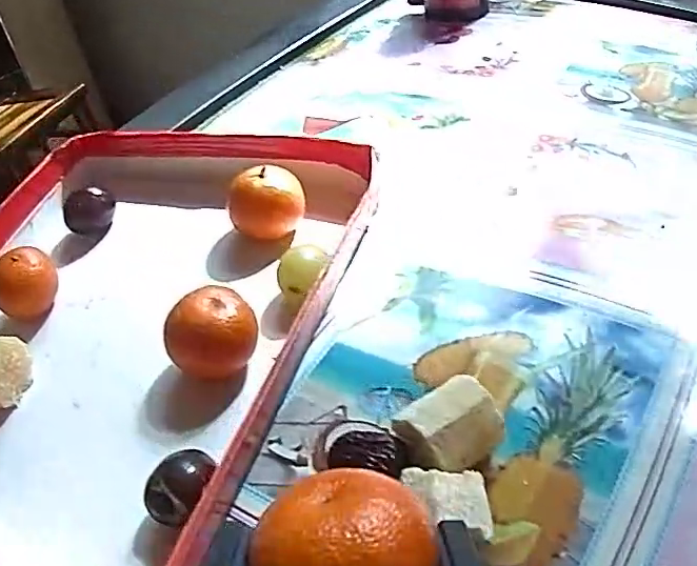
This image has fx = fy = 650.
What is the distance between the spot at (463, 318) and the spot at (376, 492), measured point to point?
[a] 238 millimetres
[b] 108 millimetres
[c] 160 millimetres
c

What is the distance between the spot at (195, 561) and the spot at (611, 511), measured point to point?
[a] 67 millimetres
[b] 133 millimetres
b

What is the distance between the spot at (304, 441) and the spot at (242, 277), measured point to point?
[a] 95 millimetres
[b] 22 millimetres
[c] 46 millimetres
a

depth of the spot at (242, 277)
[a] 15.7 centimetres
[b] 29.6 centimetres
b

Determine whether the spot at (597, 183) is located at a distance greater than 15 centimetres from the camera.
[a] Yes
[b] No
a

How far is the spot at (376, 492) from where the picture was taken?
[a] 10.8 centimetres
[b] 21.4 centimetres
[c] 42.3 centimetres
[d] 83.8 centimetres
a

